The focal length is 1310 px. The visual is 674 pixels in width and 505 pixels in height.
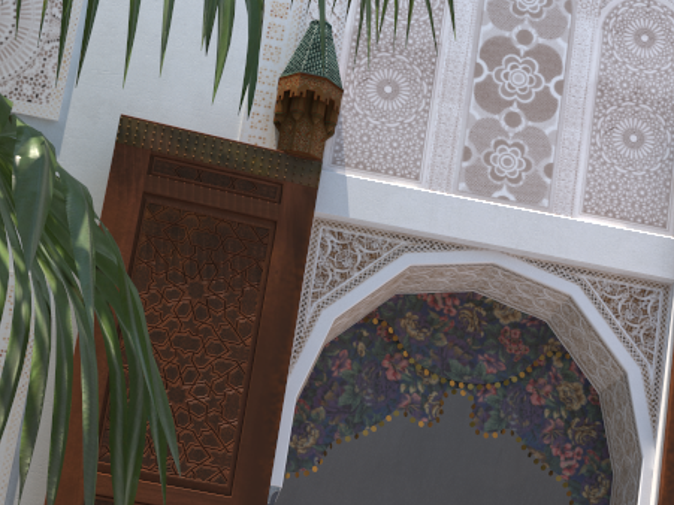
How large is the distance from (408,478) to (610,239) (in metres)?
2.79

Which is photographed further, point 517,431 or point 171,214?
point 517,431

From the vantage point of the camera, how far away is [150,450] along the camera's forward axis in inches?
135

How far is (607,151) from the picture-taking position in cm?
400

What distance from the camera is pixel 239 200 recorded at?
3711 millimetres

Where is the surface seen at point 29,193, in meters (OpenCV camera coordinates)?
(-0.48, -0.09, 2.10)

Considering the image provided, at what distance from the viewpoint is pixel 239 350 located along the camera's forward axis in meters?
3.57

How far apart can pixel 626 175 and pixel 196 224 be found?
1.30 meters

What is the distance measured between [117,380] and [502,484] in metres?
4.11

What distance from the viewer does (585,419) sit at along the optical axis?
4.02 meters

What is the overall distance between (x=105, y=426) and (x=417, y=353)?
104 cm

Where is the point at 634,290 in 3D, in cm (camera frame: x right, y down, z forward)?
(87, 11, 387)

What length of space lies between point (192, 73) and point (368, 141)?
54 centimetres

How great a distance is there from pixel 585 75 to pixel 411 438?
2.82 m

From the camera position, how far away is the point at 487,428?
396cm

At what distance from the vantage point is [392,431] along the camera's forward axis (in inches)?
255

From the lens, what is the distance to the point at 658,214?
156 inches

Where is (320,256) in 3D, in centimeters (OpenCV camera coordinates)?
(-5, 1, 379)

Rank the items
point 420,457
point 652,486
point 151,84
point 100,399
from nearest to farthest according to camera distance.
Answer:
point 100,399 < point 652,486 < point 151,84 < point 420,457

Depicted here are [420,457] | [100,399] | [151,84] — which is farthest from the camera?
[420,457]

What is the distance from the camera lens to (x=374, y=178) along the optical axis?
12.7 ft

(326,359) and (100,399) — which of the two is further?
(326,359)
